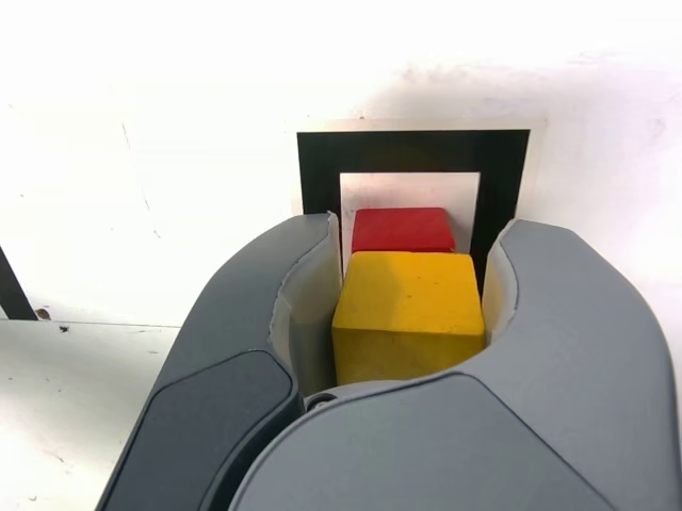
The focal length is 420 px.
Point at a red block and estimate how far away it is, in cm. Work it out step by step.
Location: (391, 229)
Endpoints: (354, 229), (450, 229)
Apparent span = 450 - 354 = 96 px
Physical span ~ 3.9 cm
Distance from the camera = focal length * physical span / apparent span = 420 * 3.9 / 96 = 17.1 cm
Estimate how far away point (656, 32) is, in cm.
15.0
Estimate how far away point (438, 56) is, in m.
0.160
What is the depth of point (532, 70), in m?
0.159
